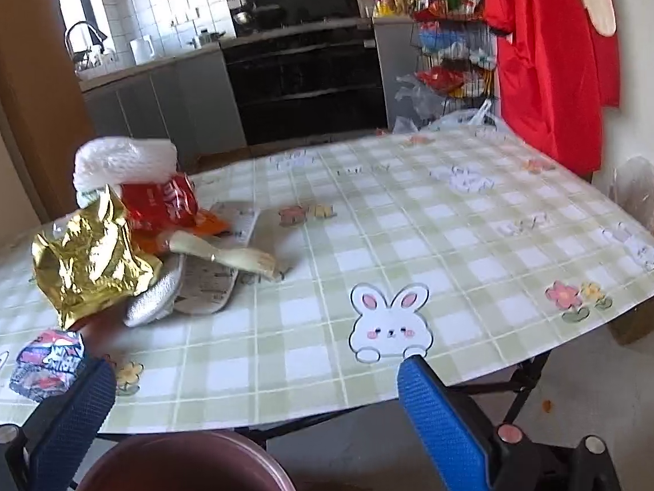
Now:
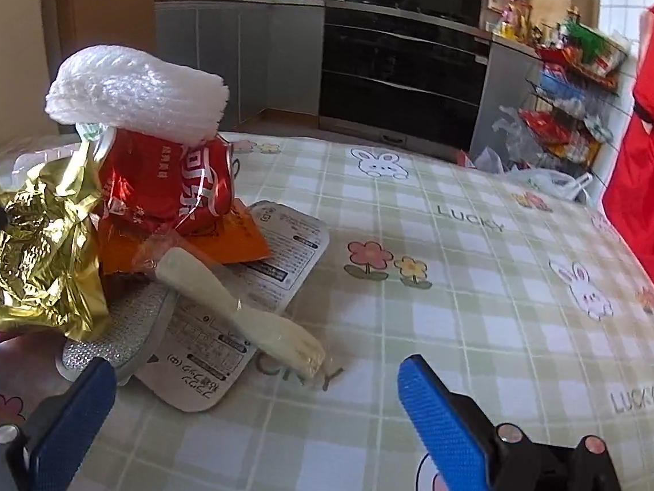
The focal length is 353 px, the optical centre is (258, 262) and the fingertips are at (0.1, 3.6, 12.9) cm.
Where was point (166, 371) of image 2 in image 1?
[191, 301]
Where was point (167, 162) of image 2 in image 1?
[152, 197]
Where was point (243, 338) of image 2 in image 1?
[228, 268]
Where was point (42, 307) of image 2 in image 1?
[112, 286]
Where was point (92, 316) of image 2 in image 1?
[151, 266]
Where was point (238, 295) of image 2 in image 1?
[219, 247]
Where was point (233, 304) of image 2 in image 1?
[217, 251]
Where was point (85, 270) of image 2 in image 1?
[135, 250]
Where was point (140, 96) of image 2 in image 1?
[131, 161]
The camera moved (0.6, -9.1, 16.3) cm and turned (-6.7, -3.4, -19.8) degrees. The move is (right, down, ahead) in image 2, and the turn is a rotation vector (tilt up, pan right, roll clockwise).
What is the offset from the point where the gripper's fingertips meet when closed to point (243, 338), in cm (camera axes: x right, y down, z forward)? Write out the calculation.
Match in image 1: (228, 268)
Lens distortion: small
Without the rotation = (228, 268) rotated by (6.7, 3.4, 19.8) degrees = (255, 220)
Parallax in y = 220 - 338 = -118 px
Pixels from centre = 220 - 262 = -42 px
Depth = (focal length * move down - pixels from centre * move ahead) / parallax = (353 * (-9.1) - (-42) * 16.3) / (-118) = (-3212.3 - (-684.6)) / (-118) = -2527.7 / (-118) = 21.4 cm
Right of the camera = (x - centre x) * depth / focal length = (243 - 258) * 21.4 / 353 = -0.9 cm
Down from the camera = (y - centre y) * depth / focal length = (338 - 262) * 21.4 / 353 = 4.6 cm
From the fingertips = (right, down, depth) - fingertips = (-0.9, 4.6, 21.4) - (0.1, 3.6, 12.9) = (-1.0, 1.0, 8.5) cm
If I closed now, would that point be between the fingertips? no
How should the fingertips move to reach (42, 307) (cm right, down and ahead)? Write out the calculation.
Match in image 1: (112, 286)
Lens distortion: too large to triangulate
Depth ≈ 18.5 cm
Right of the camera ≈ -13.2 cm
Down from the camera ≈ 2.7 cm
From the fingertips = (right, down, depth) - fingertips = (-13.2, 2.7, 18.5) - (0.1, 3.6, 12.9) = (-13.3, -0.9, 5.6) cm
If I closed now, would that point be between the fingertips? no
